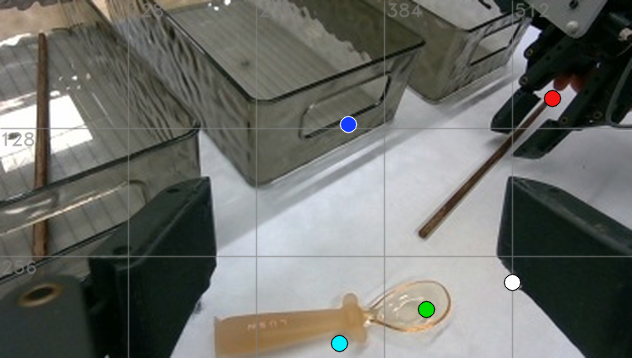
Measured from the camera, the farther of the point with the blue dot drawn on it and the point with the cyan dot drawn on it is the point with the blue dot drawn on it.
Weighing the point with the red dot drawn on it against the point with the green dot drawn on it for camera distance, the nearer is the point with the green dot drawn on it.
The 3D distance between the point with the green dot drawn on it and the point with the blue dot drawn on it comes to 13.8 cm.
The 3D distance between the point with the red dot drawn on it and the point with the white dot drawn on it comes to 24.6 cm.
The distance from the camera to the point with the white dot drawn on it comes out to 24.2 cm.
